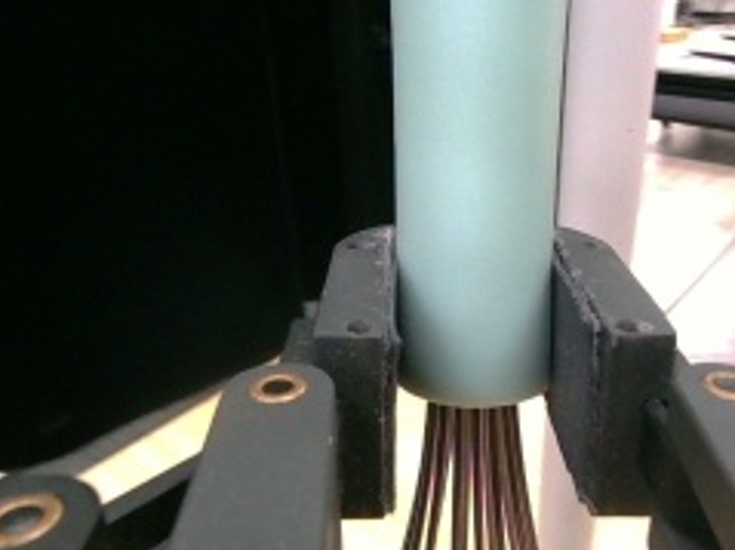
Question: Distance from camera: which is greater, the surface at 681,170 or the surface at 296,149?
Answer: surface at 681,170

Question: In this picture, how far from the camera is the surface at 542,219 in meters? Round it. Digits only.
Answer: 0.1

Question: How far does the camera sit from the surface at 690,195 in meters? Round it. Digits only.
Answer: 2.7

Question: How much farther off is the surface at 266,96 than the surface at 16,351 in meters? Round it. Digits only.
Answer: 0.2

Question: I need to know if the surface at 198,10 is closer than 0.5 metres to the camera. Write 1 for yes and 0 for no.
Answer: 0

